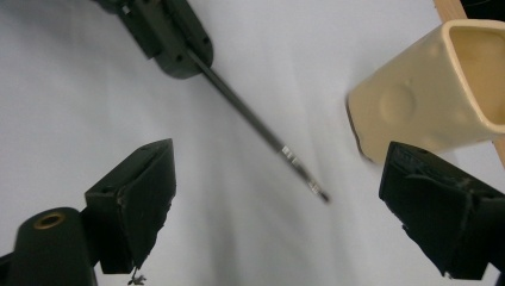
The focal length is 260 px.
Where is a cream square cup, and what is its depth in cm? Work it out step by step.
Location: (426, 104)
Endpoints: (421, 38), (442, 151)
Apparent size = sqrt((442 - 421)**2 + (151 - 38)**2) = 115 px
True size ~ 8.2 cm
Depth = focal length * true size / apparent size = 260 * 8.2 / 115 = 18.5 cm
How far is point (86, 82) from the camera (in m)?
0.204
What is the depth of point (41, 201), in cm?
17.5
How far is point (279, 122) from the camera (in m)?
0.241
